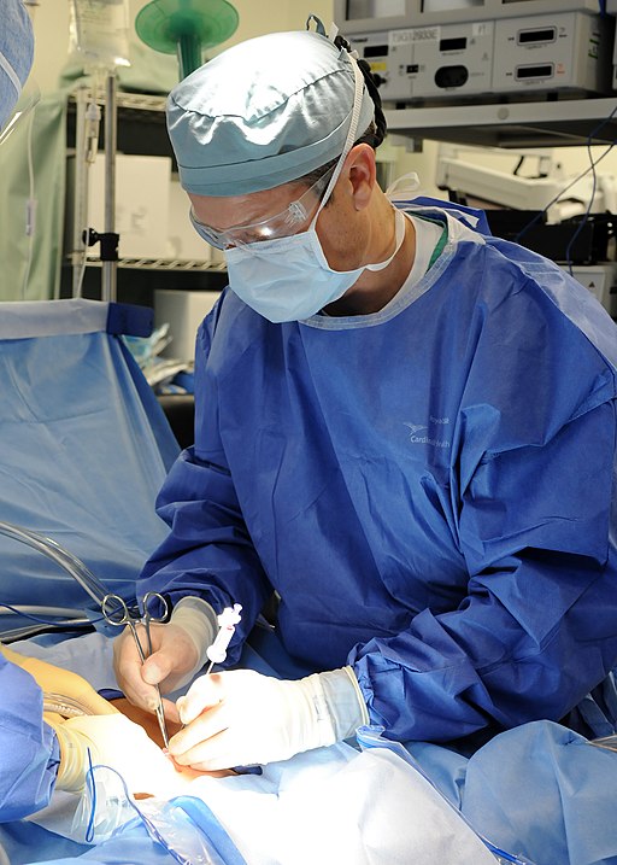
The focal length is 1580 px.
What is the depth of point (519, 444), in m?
1.56
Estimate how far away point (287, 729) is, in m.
1.51
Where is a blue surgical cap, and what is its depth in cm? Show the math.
Position in the image: (264, 115)
Endpoints: (177, 156), (351, 71)
Apparent size = sqrt((351 - 177)**2 + (156 - 71)**2) = 194 px
Physical size ~ 19.1 cm
Distance from the camera = focal length * physical size / apparent size = 1580 * 19.1 / 194 = 155.6 cm
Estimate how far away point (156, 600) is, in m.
1.76
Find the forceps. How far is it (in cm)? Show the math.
Position in the image: (129, 618)
Endpoints: (118, 595), (168, 747)
Apparent size = sqrt((168 - 118)**2 + (747 - 595)**2) = 160 px
Physical size ~ 16.8 cm
Distance from the camera = focal length * physical size / apparent size = 1580 * 16.8 / 160 = 165.9 cm
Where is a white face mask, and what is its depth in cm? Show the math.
Position in the image: (300, 258)
Endpoints: (264, 316), (363, 80)
Apparent size = sqrt((363 - 264)**2 + (316 - 80)**2) = 256 px
Physical size ~ 26.5 cm
Distance from the camera = focal length * physical size / apparent size = 1580 * 26.5 / 256 = 163.6 cm
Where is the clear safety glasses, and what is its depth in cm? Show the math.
Position in the image: (270, 223)
Endpoints: (207, 243), (324, 191)
Apparent size = sqrt((324 - 207)**2 + (243 - 191)**2) = 128 px
Physical size ~ 12.9 cm
Distance from the camera = focal length * physical size / apparent size = 1580 * 12.9 / 128 = 159.2 cm
